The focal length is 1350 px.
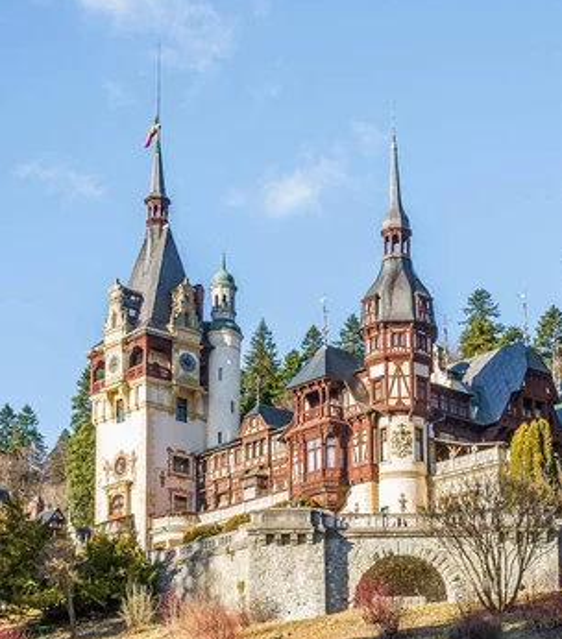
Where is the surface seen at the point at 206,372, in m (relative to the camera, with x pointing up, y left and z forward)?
(-2.78, 3.94, 71.09)

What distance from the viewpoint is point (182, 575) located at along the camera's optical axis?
2048 inches

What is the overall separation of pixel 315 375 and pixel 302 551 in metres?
13.3

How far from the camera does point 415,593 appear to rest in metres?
47.5

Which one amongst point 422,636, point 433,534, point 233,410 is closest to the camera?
point 422,636

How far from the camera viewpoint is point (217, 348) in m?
71.4

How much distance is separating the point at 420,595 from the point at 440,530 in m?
4.59

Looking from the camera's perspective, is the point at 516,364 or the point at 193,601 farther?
the point at 516,364

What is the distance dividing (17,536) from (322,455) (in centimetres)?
1414

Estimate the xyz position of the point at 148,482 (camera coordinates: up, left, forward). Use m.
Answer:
(-8.04, 6.48, 66.34)

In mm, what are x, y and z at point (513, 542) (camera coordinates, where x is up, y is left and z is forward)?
(-7072, -7359, 42368)

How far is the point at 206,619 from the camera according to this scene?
40.8 meters

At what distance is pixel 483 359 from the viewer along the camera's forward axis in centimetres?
6230

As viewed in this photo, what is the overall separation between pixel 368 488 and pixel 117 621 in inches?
479

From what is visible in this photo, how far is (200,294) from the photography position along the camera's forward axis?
73321mm

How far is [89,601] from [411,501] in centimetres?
1353

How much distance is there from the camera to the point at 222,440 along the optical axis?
69645mm

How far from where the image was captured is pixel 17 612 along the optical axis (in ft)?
166

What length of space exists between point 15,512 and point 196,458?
18076 millimetres

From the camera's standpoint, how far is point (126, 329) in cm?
7015

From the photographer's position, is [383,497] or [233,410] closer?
[383,497]

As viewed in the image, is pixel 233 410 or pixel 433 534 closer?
pixel 433 534

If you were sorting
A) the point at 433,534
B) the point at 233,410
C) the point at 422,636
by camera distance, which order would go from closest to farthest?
the point at 422,636
the point at 433,534
the point at 233,410
